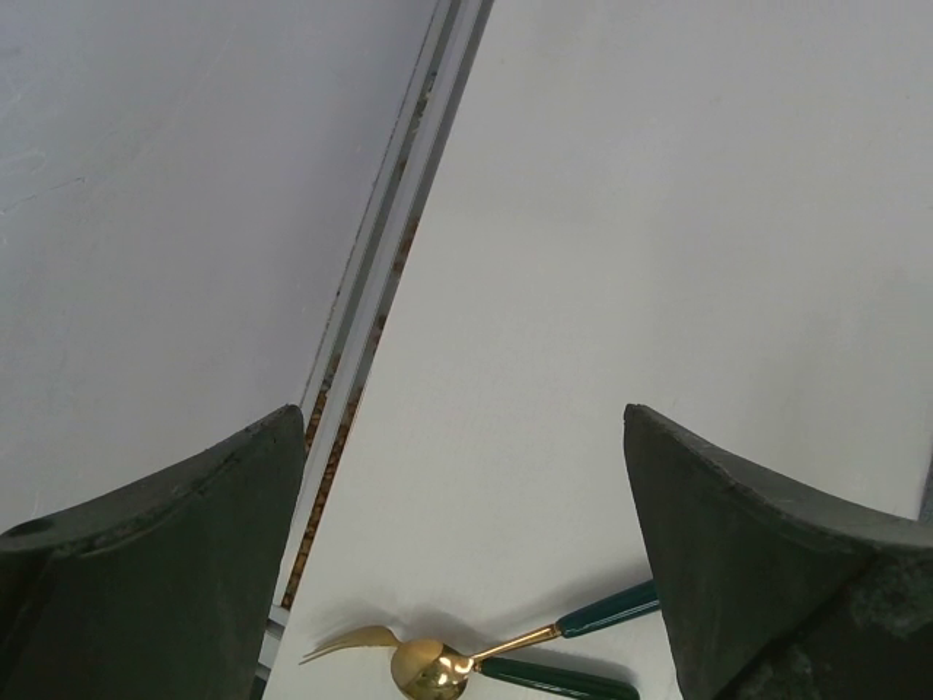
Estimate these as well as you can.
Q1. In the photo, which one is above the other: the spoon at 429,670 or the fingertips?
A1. The fingertips appear above the spoon at 429,670 in the photo.

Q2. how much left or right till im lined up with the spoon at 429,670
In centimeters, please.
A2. Roughly 2.1cm left for the spoon at 429,670.

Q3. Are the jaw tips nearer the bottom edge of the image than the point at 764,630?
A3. No.

